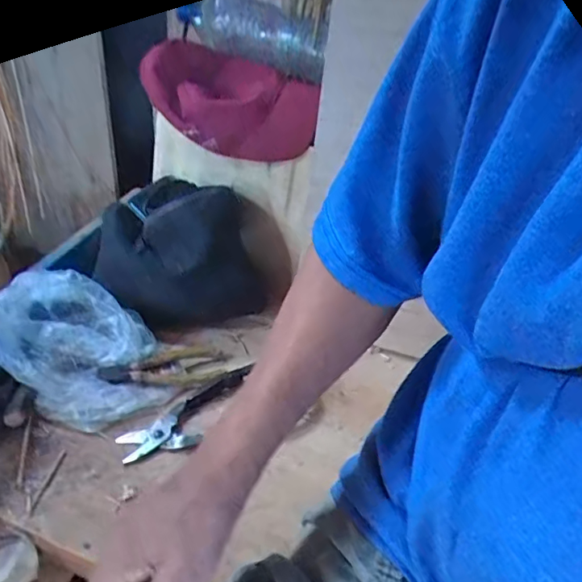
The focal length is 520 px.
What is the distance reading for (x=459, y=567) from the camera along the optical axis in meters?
0.287

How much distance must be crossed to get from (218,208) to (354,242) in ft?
1.330

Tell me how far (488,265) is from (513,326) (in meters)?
0.032

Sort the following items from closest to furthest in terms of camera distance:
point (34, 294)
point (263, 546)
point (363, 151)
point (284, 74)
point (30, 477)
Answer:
point (363, 151), point (263, 546), point (30, 477), point (34, 294), point (284, 74)

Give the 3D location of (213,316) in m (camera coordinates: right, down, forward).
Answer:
(-0.108, 0.035, 0.727)

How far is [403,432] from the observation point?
38.3 cm

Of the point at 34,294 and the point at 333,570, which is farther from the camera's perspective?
the point at 34,294

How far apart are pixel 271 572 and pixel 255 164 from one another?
532mm

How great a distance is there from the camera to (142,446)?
568 millimetres

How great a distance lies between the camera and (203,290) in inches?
28.04

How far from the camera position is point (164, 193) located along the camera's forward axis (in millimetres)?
698

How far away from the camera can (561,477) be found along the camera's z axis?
0.795 ft

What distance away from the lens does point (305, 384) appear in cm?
35.1

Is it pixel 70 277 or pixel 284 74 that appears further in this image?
pixel 284 74

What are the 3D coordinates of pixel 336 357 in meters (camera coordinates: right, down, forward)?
(0.032, 0.047, 0.367)

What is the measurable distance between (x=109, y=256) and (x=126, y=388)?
0.184m

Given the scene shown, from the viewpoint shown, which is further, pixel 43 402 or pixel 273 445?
pixel 43 402

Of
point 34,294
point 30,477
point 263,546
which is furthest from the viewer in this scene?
point 34,294

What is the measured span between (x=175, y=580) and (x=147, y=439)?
31.0cm

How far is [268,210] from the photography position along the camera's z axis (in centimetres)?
76.0

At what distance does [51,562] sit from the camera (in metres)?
0.537

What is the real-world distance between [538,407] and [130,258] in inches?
21.53

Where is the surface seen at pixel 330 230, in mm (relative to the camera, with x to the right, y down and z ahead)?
(27, -42, 361)
